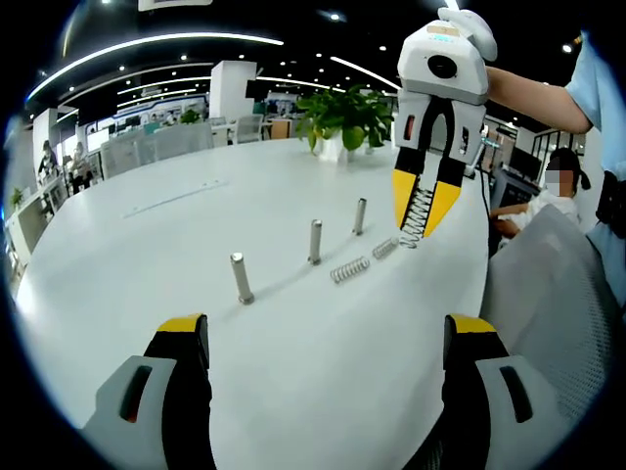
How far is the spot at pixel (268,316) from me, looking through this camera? Looking through the camera, the spot at pixel (268,316) is about 18 centimeters away.
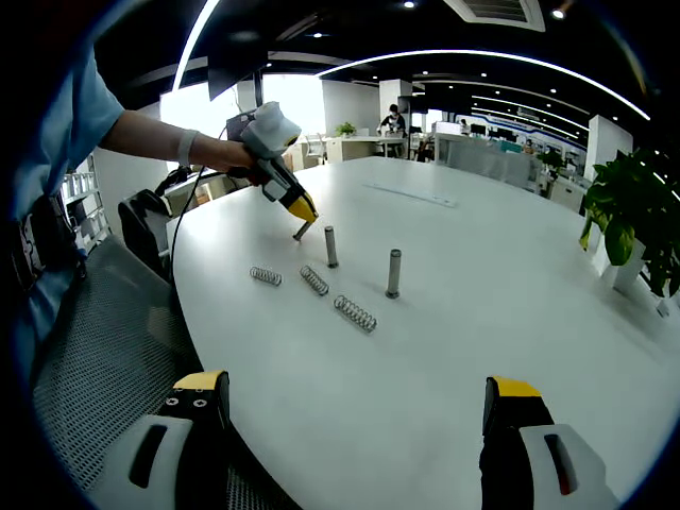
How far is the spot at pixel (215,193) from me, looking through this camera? Looking through the camera, the spot at pixel (215,193) is about 300 centimeters away.
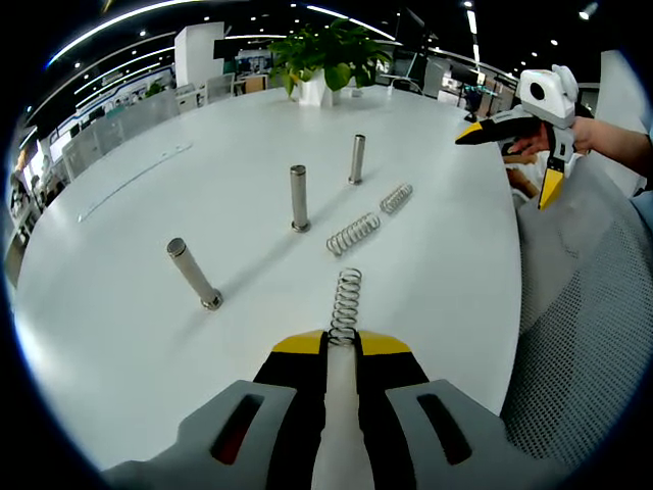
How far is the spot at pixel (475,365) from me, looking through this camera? Looking through the camera, the spot at pixel (475,365) is about 11 centimeters away.
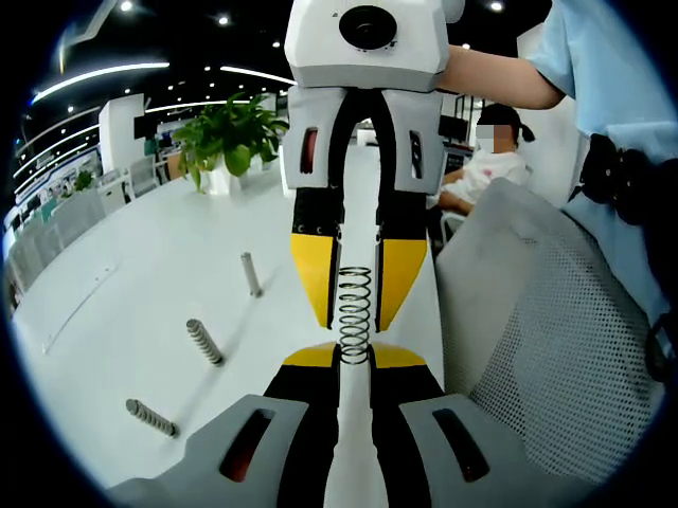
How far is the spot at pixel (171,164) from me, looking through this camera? Looking through the camera, the spot at pixel (171,164) is about 315 centimeters away.
